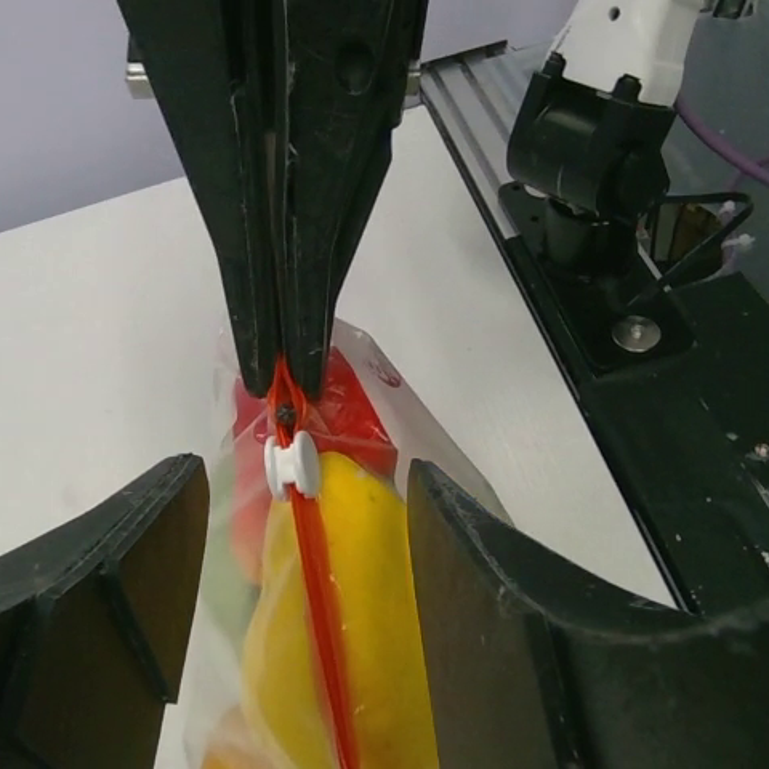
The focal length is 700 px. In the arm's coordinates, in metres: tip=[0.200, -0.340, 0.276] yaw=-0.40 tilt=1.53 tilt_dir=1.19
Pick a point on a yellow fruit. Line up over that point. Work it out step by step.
Yellow fruit: pixel (359, 503)
Going straight down, the gripper lands at: (315, 494)
Offset right in the picture ≈ 0.009 m
Offset up in the picture ≈ 0.000 m
Picture right, in the arm's axes = (cos(yaw), sin(yaw)) = (cos(-0.40), sin(-0.40)) = (0.921, -0.389)
Picture up, in the arm's axes = (-sin(yaw), cos(yaw)) = (0.389, 0.921)
Move = offset right × picture right + offset up × picture up = 0.009 × (0.921, -0.389) + 0.000 × (0.389, 0.921) = (0.008, -0.004) m
Target = tip + move = (0.200, -0.340) + (0.008, -0.004) = (0.208, -0.344) m
Distance to move = √(0.008² + (-0.004)²) = 0.009 m
Lined up before the move (within 0.02 m)? 0.009 < 0.02, so yes
